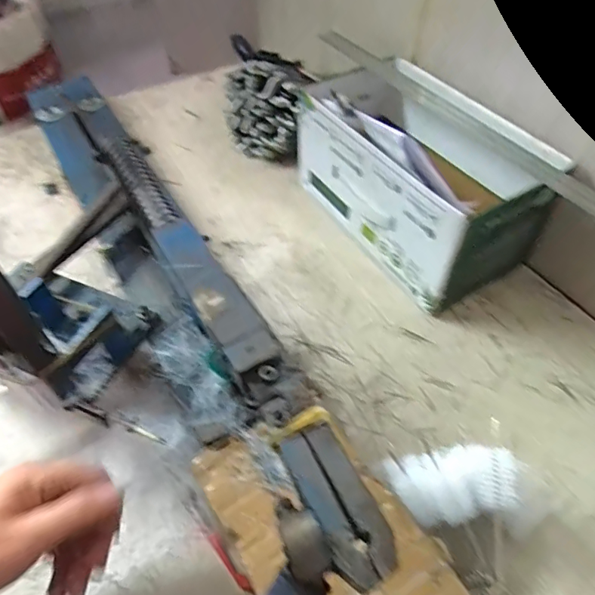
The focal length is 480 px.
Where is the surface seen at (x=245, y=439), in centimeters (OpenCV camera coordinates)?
(-4.2, 11.3, 37.9)

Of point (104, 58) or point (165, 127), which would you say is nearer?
point (165, 127)

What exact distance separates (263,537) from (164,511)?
0.100m

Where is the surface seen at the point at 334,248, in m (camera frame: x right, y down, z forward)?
(0.046, -0.060, 0.583)

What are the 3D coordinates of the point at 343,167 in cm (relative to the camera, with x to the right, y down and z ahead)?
(5.2, -14.8, 54.2)

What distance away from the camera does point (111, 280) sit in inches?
21.42

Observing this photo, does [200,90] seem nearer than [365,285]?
No

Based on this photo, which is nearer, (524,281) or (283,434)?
(283,434)

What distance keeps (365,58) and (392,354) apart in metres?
0.363

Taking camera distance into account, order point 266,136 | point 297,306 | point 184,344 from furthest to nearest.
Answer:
1. point 266,136
2. point 297,306
3. point 184,344

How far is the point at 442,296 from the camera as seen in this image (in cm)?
48.5

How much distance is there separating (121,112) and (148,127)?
5.2 centimetres

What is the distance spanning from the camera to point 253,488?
14.06 inches

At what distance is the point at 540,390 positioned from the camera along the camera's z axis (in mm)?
458

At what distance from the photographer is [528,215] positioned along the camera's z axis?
0.465 m

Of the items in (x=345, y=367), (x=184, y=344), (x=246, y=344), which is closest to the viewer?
(x=246, y=344)

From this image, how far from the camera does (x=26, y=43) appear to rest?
803mm

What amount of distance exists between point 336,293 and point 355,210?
0.103 meters

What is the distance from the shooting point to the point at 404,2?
0.576 metres

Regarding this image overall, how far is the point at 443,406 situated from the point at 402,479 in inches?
4.66

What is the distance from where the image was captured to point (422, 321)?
1.675 feet

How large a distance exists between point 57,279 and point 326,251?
0.964 ft

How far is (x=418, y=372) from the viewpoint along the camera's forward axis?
47.3 centimetres
